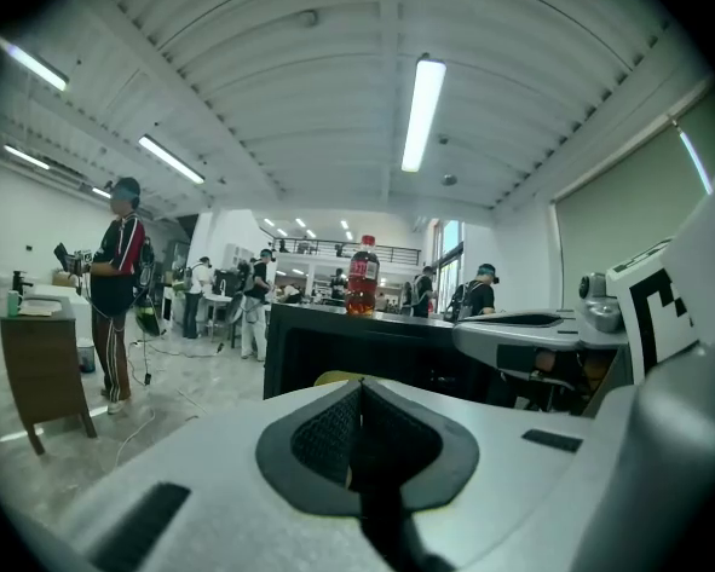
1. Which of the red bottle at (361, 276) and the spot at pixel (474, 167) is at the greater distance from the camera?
The spot at pixel (474, 167), I'd say.
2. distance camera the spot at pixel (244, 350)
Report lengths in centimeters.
It's roughly 225.8 centimeters from the lens.
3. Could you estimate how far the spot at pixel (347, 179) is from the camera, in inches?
About 99.5 inches from the camera.
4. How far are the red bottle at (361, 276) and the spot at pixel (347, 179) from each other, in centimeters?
Looks like 271.2 centimeters.
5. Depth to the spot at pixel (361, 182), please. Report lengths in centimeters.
That's 255.6 centimeters.
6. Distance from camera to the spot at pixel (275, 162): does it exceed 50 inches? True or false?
true
